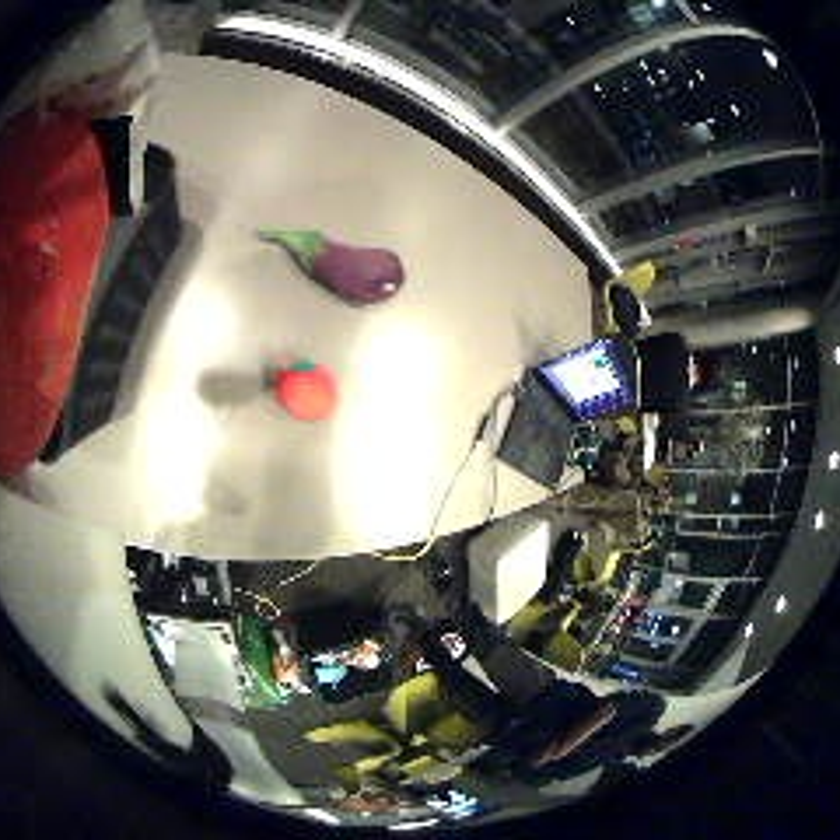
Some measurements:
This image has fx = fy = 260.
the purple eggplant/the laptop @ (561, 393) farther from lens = The laptop.
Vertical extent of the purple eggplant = 7.7 cm.
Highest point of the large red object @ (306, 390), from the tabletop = 6.5 cm.
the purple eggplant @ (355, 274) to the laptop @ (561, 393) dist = 66.9 cm.
